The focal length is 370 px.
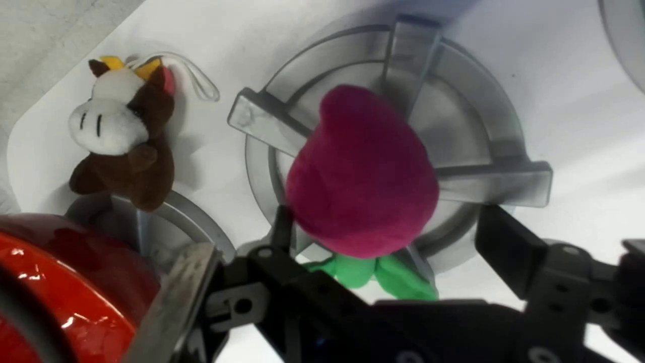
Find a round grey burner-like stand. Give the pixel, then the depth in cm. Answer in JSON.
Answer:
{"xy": [504, 184], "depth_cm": 14.8}

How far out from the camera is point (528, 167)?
14.7 cm

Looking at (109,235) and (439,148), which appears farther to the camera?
(109,235)

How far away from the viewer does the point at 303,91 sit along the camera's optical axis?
17.7 centimetres

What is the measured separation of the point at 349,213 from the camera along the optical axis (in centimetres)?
12.9

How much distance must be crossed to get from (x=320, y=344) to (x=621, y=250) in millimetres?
175

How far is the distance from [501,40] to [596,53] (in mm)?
36

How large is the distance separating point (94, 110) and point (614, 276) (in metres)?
0.213

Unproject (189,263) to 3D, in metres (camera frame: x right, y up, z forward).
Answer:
(-0.039, -0.023, 0.107)

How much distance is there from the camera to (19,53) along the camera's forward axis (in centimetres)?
75.7

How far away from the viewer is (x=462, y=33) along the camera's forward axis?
0.155m

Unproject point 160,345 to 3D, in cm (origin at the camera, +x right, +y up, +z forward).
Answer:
(-3.5, -3.5, 8.0)

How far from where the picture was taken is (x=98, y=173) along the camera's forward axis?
0.624ft

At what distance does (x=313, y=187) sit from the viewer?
5.28 inches

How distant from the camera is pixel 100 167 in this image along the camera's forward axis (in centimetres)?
18.8

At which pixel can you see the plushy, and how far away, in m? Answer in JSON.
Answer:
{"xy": [363, 176], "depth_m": 0.127}

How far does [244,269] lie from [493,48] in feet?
0.437

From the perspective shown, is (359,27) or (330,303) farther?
(359,27)

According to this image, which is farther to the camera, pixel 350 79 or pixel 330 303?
pixel 350 79
